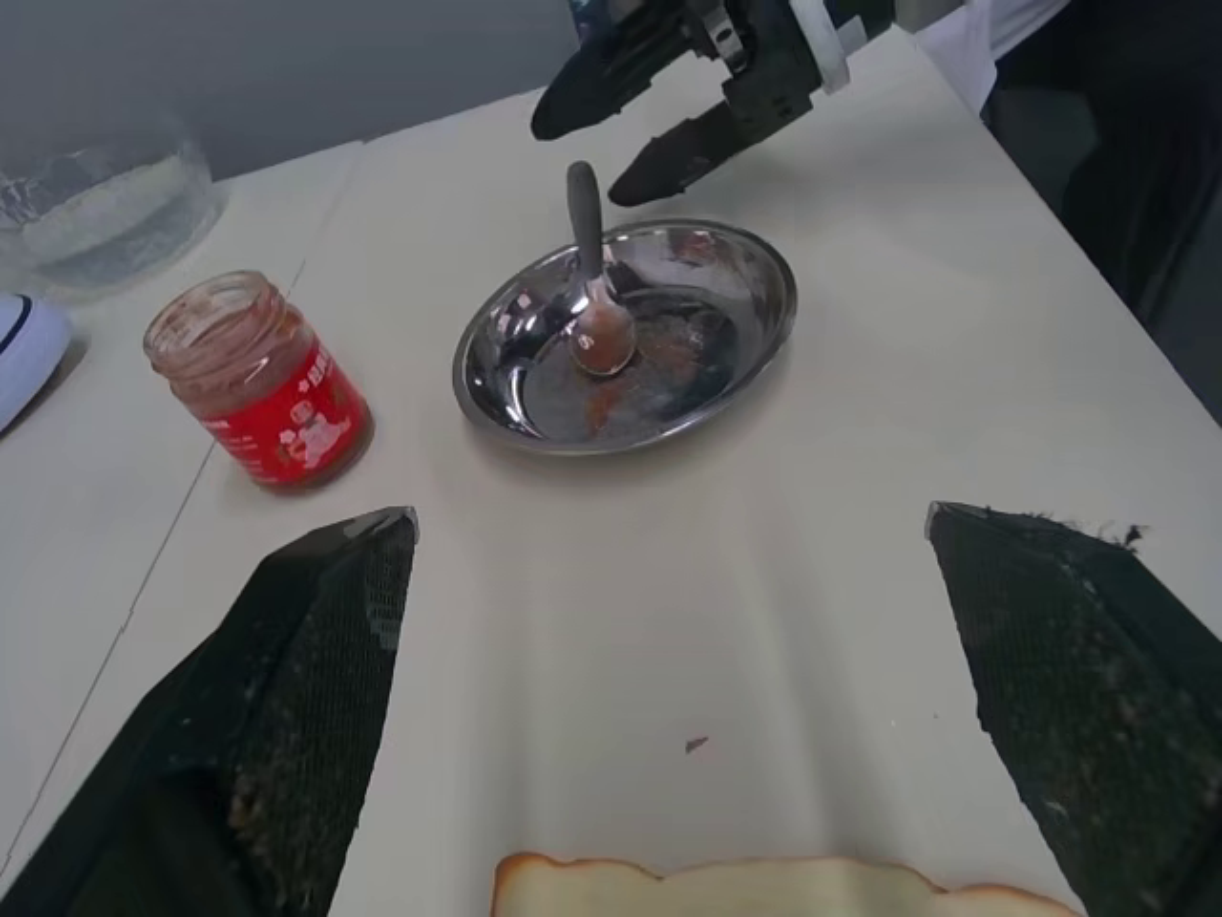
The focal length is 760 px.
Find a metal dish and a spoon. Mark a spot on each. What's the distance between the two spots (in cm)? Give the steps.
Metal dish: at (724, 362), depth ~ 30.2 cm
Spoon: at (590, 264), depth ~ 32.9 cm
Gap in the image plane ~ 7.1 cm
Depth gap = 32.9 - 30.2 = 2.7 cm
Distance = sqrt(gap in the image plane**2 + depth gap**2) = sqrt(7.1**2 + 2.7**2) = 7.6 cm
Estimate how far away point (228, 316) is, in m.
0.279
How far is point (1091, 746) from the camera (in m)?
0.069
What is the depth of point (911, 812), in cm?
18.4
